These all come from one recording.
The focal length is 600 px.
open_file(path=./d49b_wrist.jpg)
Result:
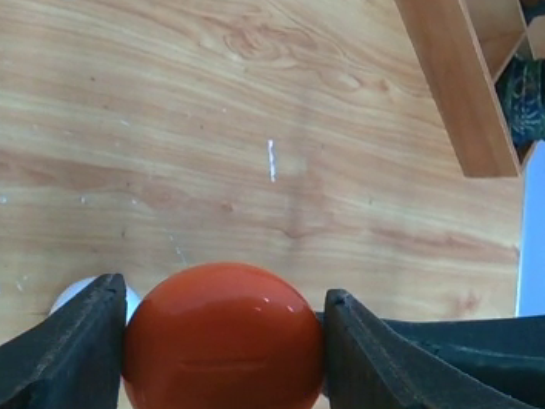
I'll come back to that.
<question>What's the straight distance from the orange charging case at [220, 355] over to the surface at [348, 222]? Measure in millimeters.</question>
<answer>314 mm</answer>
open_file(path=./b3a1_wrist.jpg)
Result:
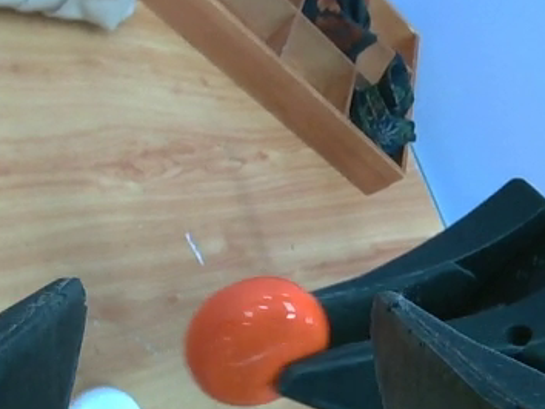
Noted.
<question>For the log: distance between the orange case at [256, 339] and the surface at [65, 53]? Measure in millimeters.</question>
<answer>331 mm</answer>
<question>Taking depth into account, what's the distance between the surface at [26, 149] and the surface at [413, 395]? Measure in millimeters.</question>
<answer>338 mm</answer>
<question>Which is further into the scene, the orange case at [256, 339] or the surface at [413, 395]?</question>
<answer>The orange case at [256, 339]</answer>
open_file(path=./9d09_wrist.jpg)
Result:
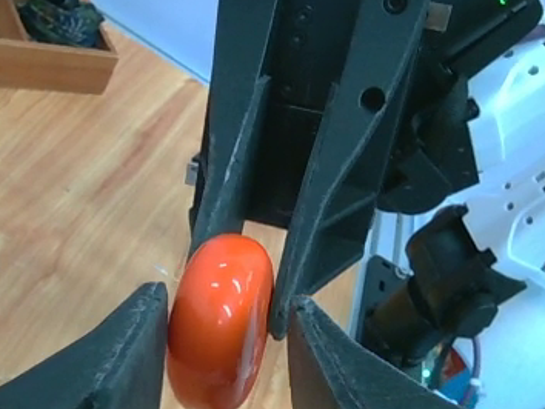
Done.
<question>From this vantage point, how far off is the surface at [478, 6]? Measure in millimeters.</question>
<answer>278 mm</answer>
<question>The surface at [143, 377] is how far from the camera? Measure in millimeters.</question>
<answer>112 mm</answer>
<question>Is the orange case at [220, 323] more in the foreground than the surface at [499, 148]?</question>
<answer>Yes</answer>
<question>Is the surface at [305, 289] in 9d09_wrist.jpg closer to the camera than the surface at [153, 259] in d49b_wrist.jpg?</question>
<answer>Yes</answer>
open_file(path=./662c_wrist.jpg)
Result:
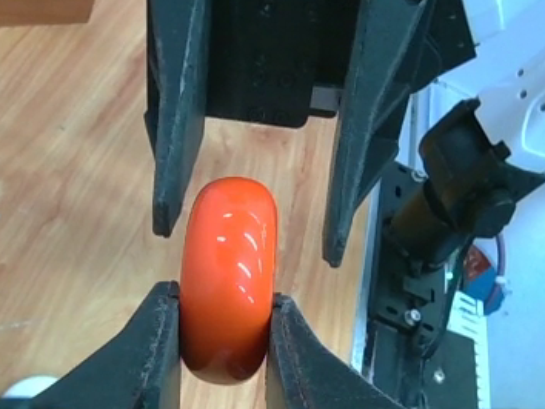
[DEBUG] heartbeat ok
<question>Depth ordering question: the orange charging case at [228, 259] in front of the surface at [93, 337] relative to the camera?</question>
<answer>Yes</answer>
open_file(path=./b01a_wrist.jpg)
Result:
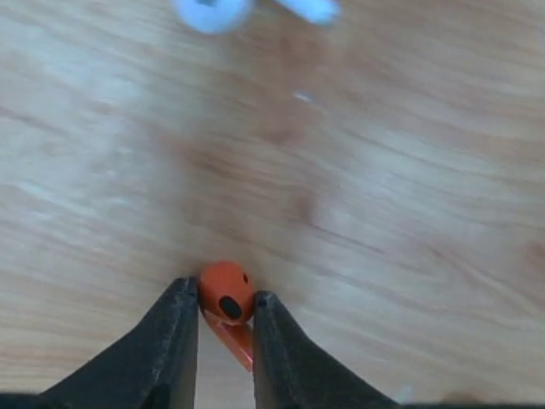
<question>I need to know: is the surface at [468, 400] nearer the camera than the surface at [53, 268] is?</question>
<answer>No</answer>
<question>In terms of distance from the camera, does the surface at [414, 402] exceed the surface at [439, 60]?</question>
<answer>Yes</answer>
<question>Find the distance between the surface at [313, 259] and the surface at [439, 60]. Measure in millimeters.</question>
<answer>54 mm</answer>
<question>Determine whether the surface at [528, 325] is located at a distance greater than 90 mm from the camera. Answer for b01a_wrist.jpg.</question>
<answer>Yes</answer>
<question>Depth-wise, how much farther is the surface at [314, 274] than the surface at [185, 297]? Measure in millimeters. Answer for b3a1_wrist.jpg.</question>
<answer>107 mm</answer>
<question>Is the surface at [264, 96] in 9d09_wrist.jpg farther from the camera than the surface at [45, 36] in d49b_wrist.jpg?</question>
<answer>No</answer>
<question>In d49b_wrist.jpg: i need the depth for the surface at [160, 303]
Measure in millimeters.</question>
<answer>136 mm</answer>
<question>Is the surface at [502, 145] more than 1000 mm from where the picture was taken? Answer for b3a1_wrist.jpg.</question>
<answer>No</answer>
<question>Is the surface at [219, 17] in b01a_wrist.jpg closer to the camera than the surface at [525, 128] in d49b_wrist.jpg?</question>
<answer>Yes</answer>
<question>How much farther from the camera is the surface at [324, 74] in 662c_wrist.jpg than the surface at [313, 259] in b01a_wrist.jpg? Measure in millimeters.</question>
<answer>66 mm</answer>
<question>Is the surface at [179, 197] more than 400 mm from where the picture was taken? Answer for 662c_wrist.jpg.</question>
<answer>No</answer>
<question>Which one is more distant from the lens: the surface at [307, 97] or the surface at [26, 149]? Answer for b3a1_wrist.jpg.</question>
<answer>The surface at [307, 97]</answer>
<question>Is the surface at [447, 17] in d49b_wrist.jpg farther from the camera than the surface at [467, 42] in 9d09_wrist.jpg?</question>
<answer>Yes</answer>
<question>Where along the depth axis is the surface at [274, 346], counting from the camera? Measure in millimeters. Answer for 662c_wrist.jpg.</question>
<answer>109 mm</answer>
